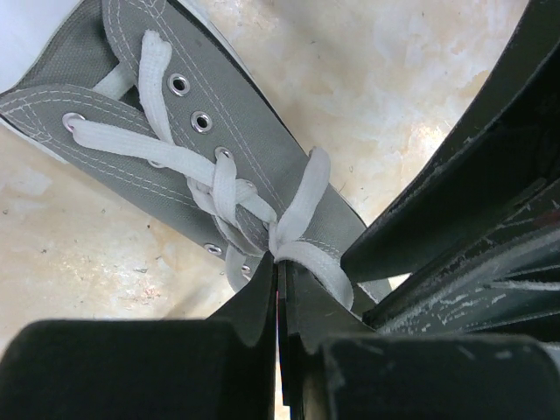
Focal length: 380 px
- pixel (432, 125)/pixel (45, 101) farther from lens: pixel (432, 125)
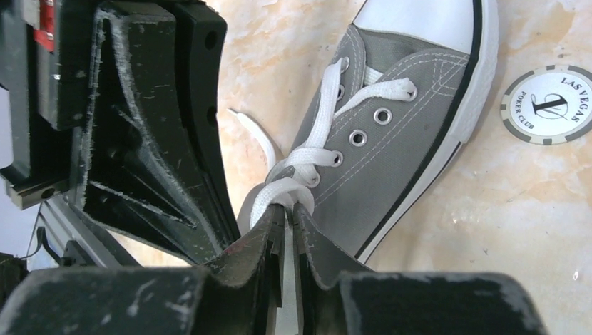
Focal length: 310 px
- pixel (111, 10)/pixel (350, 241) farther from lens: pixel (350, 241)
